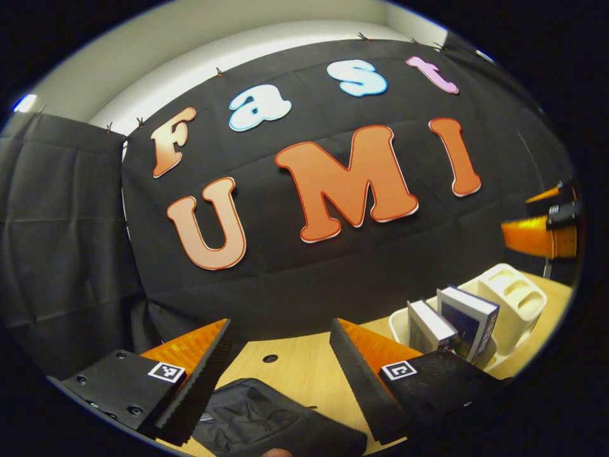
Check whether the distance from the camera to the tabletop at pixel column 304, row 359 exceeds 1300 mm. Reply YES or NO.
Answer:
NO.
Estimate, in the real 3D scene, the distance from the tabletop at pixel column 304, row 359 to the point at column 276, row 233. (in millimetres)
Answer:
488 mm.
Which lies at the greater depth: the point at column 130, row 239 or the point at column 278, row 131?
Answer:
The point at column 130, row 239.
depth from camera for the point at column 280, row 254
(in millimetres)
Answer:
625 mm.
